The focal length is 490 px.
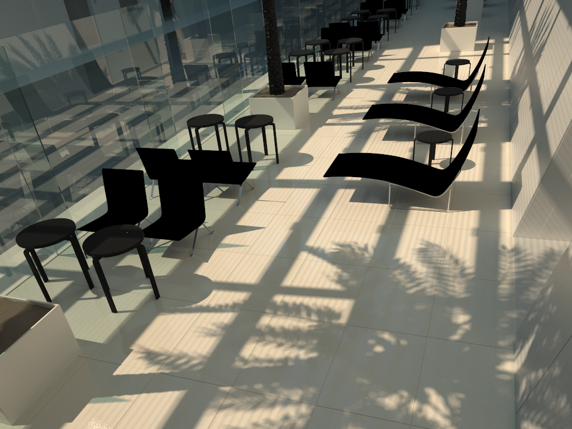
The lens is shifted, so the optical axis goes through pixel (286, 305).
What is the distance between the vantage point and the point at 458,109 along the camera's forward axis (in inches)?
412

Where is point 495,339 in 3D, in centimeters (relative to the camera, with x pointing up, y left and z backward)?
(-33, -204, -475)

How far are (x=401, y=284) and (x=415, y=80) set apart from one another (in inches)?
286

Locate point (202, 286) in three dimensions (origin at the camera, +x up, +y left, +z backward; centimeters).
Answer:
(23, 102, -594)

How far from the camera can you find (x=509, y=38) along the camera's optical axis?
50.4ft

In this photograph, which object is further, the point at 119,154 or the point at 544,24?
the point at 544,24

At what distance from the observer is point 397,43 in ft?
54.9

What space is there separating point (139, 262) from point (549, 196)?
204 inches

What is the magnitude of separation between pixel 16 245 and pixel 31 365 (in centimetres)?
240

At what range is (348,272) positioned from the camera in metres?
5.89

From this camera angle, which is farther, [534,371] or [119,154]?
[119,154]

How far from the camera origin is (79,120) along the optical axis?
6936mm

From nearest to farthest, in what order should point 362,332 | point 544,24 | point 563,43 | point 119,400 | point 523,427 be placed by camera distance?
point 523,427 → point 119,400 → point 362,332 → point 563,43 → point 544,24

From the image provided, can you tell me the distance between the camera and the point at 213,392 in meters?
4.52

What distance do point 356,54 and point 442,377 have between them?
570 inches

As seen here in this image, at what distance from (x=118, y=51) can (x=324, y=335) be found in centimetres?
572

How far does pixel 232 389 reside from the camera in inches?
178

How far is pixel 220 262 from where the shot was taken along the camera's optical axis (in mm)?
6341

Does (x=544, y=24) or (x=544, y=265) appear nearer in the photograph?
(x=544, y=265)

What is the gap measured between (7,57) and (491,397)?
19.6 feet

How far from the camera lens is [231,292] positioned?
5.77 meters

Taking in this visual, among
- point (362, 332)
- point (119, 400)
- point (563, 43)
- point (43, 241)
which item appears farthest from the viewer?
point (563, 43)

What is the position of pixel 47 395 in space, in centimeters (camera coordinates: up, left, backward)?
(-87, 230, -469)
